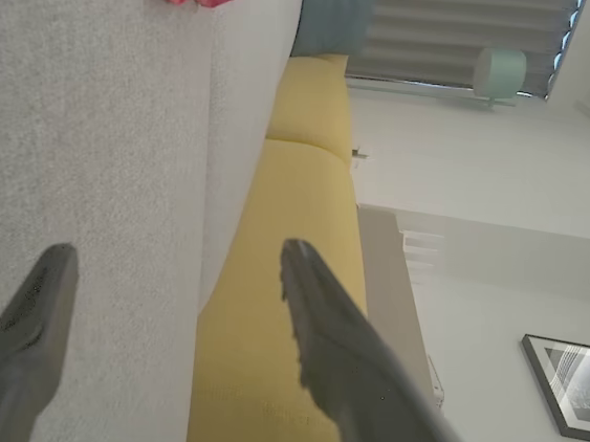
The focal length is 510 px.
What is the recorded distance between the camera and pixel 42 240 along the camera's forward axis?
0.497 ft

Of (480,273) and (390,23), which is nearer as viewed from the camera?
(480,273)

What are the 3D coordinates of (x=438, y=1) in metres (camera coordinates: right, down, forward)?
(0.926, -1.456, 3.634)

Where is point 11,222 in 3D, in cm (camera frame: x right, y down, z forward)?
(-8.0, 0.1, 13.2)

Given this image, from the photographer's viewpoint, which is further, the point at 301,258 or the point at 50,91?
the point at 50,91

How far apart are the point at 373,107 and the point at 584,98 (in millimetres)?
1609

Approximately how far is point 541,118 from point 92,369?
3788 mm

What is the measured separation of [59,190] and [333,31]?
2.818 metres

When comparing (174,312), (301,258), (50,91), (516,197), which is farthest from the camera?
(516,197)

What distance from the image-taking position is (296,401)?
2.800 ft

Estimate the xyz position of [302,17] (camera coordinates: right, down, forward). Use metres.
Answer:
(0.032, -1.042, 2.667)

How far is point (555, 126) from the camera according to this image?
3452 mm

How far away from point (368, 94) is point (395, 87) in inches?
13.89

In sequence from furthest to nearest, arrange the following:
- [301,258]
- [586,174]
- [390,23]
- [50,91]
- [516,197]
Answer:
[390,23] → [586,174] → [516,197] → [50,91] → [301,258]

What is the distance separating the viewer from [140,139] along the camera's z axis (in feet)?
0.731

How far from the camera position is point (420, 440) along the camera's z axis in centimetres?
6.9

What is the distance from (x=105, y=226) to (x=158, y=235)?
0.266 feet

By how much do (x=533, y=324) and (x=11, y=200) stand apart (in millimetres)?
2279

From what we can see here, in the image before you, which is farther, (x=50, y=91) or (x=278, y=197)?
(x=278, y=197)

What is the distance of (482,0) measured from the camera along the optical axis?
11.928ft

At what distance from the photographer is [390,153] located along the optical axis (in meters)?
2.692

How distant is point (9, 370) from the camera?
0.224 ft

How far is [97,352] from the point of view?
0.214 meters
